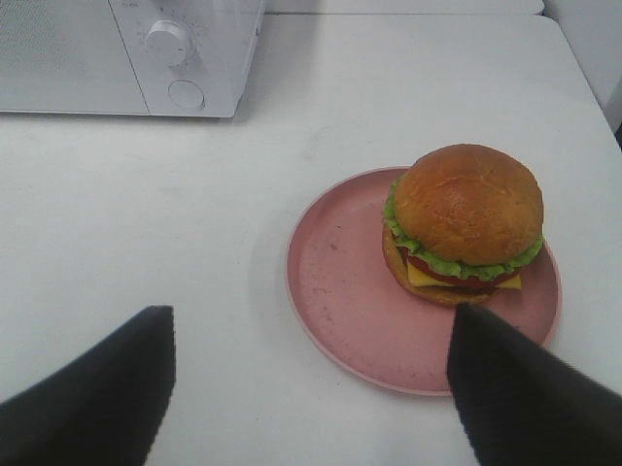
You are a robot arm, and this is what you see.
Measured from the fingertips, the burger at pixel (466, 218) is 0.24m away.
The lateral move that lines the hand up with the pink plate at pixel (340, 282) is 0.03m right.
